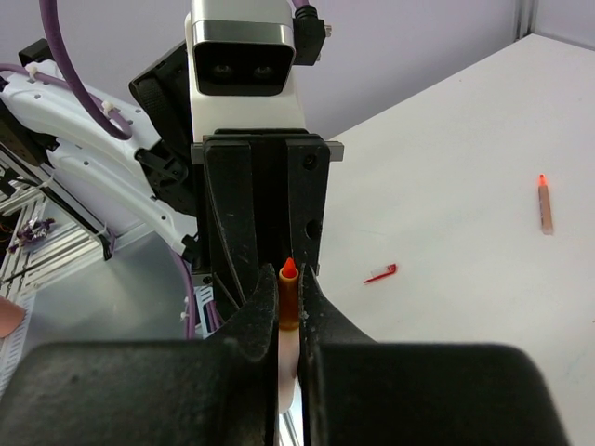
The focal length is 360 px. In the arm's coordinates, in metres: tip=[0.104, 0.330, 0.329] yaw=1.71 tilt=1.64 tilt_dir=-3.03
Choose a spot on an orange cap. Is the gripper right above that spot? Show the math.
Orange cap: pixel (290, 271)
Spot straight below the gripper: below the image
Error right in the image ≈ 0.005 m
Error up in the image ≈ -0.010 m, after correcting for the viewing angle (in raw pixels, the point is above the landing spot)
Image right, in the arm's axes = (cos(yaw), sin(yaw)) = (cos(1.71), sin(1.71)) = (-0.139, 0.990)
Image up, in the arm's axes = (-sin(yaw), cos(yaw)) = (-0.990, -0.139)
Move = error right × image right + error up × image up = 0.005 × (-0.139, 0.990) + (-0.010) × (-0.990, -0.139) = (0.009, 0.006) m
Goal = tip + move = (0.104, 0.330) + (0.009, 0.006) = (0.113, 0.336) m
Length of the move = √(0.009² + 0.006²) = 0.011 m
Lined up (within 0.02 m)? 0.011 < 0.02, so yes
